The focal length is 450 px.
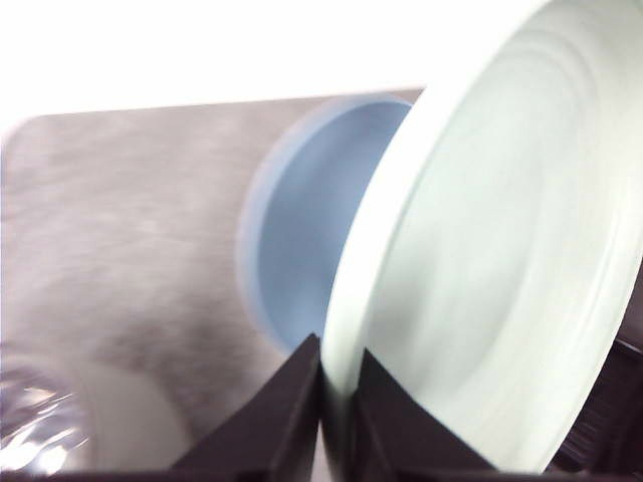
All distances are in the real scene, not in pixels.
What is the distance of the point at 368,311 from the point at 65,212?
69.9 cm

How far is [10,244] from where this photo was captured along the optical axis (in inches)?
26.76

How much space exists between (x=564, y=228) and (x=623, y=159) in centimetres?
3.7

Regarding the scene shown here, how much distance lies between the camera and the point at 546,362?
0.720 feet

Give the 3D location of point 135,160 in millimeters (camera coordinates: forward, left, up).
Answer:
(672, 287, 117)

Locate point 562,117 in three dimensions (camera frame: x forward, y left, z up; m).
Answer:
(0.163, -0.083, 0.043)

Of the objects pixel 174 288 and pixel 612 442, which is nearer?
pixel 612 442

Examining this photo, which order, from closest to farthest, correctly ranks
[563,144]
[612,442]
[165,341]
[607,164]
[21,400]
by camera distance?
[563,144], [607,164], [612,442], [21,400], [165,341]

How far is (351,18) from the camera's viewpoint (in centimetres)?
49.0

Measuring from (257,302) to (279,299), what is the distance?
0.068ft

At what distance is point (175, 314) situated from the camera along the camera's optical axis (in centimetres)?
50.8

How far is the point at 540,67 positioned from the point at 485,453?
0.16 m

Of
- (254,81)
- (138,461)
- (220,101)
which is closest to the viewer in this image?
(138,461)

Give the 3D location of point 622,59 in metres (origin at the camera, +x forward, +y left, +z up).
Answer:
(0.154, -0.099, 0.061)

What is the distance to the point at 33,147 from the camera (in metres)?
0.79

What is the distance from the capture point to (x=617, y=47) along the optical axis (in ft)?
0.48

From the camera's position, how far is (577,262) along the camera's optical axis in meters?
0.22

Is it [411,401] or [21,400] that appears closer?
[411,401]

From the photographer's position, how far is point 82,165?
714mm

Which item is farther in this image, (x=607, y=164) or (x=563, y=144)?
(x=607, y=164)

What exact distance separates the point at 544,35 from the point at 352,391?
0.356 feet

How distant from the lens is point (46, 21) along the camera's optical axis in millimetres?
612

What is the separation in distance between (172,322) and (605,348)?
16.53 inches
